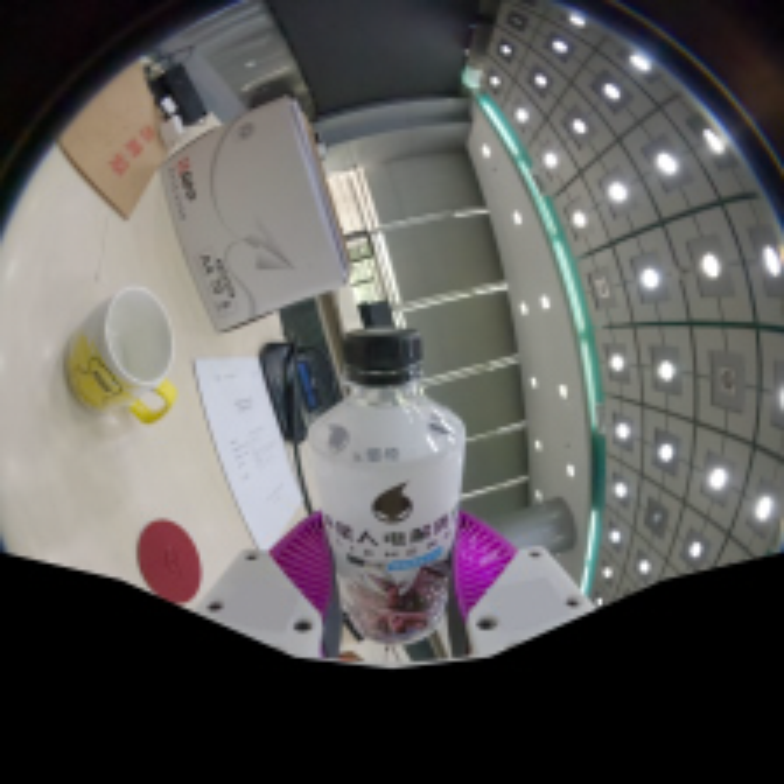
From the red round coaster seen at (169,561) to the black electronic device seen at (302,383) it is 19 inches.
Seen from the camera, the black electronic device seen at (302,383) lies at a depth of 25 inches.
